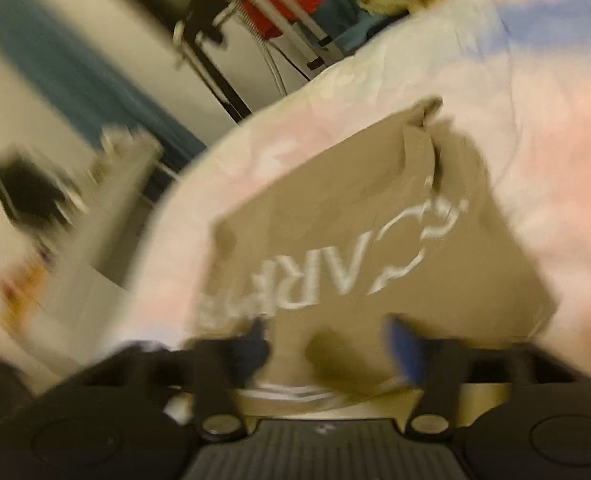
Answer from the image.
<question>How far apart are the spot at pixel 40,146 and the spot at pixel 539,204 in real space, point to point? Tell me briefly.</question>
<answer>Somewhere around 87.8in.</answer>
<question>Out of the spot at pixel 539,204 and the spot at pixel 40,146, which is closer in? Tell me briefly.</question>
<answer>The spot at pixel 539,204, I think.</answer>
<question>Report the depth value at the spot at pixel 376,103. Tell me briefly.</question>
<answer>Estimated at 14.8in.</answer>
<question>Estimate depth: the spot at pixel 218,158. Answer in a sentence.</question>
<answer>The camera is 23.7in from the spot at pixel 218,158.</answer>
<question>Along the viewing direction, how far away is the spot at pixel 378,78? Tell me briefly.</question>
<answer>Roughly 15.8in from the viewpoint.</answer>
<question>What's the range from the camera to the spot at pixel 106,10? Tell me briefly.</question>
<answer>54.4in.</answer>
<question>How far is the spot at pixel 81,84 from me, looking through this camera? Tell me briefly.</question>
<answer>Roughly 63.4in from the viewpoint.</answer>
